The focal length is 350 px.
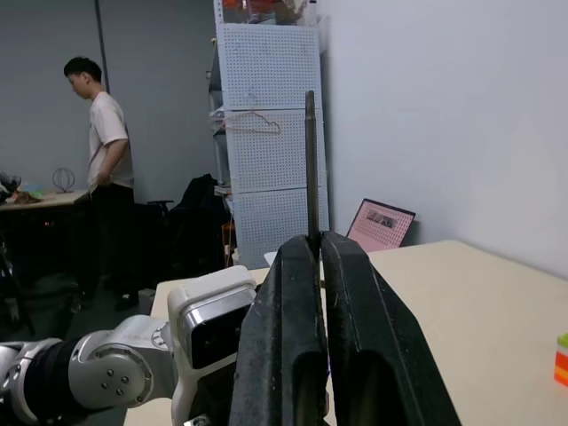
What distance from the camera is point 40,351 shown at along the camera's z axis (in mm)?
264

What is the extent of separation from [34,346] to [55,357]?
36 millimetres

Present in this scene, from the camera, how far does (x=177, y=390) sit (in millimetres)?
184

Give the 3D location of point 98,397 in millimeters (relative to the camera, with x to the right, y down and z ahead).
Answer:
(-127, 129, 242)

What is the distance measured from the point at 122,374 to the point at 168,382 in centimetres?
3.3

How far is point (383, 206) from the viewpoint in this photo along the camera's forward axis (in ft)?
4.134

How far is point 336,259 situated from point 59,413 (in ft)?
0.903

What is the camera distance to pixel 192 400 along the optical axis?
0.181m

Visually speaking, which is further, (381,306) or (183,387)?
(183,387)

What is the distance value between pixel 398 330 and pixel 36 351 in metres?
0.303

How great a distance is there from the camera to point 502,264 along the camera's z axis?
27.39 inches

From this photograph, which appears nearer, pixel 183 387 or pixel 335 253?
pixel 335 253

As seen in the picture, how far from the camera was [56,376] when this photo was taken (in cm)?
24.6

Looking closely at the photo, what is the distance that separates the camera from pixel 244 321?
0.220ft

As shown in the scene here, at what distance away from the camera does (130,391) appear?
241 mm

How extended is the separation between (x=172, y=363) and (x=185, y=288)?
7.7 centimetres

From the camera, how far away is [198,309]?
17.6cm

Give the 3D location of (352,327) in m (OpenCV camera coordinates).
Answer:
(0.013, 0.021, 0.063)

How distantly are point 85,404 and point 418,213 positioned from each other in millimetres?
1023

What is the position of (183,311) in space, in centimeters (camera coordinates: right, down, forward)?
(-4.9, 5.0, 17.6)
